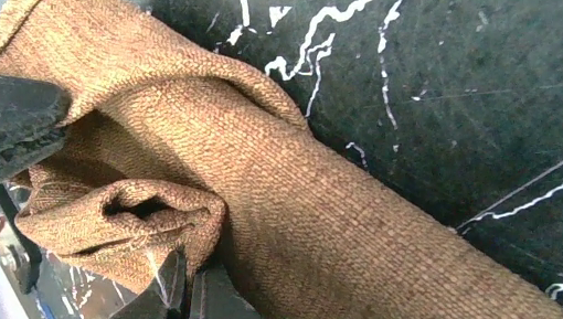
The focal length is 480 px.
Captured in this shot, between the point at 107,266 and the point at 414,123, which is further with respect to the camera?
the point at 107,266

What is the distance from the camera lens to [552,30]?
0.266 ft

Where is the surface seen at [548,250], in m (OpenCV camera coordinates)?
(0.047, 0.016, 0.090)

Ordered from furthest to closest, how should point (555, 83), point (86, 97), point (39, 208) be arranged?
point (39, 208), point (86, 97), point (555, 83)

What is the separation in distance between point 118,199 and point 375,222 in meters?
0.06

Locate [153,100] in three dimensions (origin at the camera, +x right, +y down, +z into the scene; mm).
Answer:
(-30, -14, 110)

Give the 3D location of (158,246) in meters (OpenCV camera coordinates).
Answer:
(-0.032, 0.023, 0.122)

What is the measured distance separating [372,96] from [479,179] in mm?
27

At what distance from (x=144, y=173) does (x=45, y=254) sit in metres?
0.22

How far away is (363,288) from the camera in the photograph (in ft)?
0.30

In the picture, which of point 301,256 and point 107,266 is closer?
point 301,256

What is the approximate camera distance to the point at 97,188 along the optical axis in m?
0.13

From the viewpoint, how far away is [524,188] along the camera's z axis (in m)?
0.09

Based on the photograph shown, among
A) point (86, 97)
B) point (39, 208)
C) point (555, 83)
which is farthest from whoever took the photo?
point (39, 208)

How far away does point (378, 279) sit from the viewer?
0.09m

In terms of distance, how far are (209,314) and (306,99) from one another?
55 millimetres

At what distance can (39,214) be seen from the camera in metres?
0.13

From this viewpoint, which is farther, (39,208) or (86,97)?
(39,208)

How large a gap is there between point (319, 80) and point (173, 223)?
0.163 feet

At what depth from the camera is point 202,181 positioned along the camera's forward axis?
116 millimetres

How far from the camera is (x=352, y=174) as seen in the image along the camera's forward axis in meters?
0.10

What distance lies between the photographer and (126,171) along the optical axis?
0.13m
